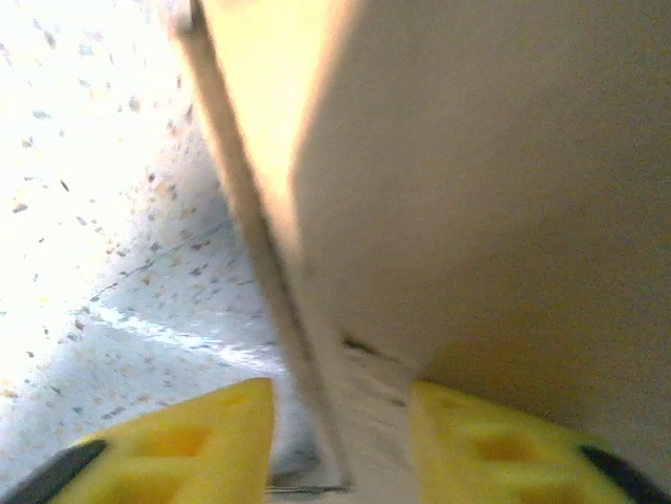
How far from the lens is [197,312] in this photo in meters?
0.131

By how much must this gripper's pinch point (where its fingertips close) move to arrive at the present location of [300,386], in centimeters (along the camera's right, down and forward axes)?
(-1.4, 1.7, 6.0)

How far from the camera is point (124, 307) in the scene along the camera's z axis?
0.122 metres

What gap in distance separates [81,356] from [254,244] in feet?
0.203

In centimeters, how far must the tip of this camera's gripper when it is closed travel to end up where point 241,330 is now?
5.7

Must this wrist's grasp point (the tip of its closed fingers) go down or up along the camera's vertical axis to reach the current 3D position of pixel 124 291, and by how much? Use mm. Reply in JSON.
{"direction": "up", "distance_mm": 22}

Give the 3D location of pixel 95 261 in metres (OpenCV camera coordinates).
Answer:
(-0.068, 0.003, 0.115)

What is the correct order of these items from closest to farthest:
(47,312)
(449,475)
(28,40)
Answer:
(449,475) < (28,40) < (47,312)

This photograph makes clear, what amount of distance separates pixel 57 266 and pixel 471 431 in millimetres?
112

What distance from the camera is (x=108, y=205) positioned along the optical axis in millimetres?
111

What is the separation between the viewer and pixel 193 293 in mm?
128

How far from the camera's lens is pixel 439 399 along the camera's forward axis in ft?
0.258

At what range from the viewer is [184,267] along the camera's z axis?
0.408ft

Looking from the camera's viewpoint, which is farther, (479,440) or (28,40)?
(28,40)

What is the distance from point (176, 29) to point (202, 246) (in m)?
0.059

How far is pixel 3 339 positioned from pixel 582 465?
0.457 feet

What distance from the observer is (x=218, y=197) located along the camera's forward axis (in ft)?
0.397

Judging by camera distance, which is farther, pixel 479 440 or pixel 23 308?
pixel 23 308

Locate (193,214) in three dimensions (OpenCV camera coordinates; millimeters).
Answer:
(-42, -11, 120)

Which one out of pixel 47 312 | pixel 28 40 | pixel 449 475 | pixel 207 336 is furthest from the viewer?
pixel 207 336

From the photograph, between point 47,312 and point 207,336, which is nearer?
point 47,312

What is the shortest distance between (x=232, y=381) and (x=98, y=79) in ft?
0.332

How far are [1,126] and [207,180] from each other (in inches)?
1.92

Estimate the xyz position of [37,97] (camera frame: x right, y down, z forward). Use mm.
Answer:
(-72, -37, 98)

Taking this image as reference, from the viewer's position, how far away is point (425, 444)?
7.9 centimetres

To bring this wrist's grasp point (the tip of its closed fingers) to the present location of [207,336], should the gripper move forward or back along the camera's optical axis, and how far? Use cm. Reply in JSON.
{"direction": "forward", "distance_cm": 4.1}

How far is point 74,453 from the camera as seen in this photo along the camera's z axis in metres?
0.061
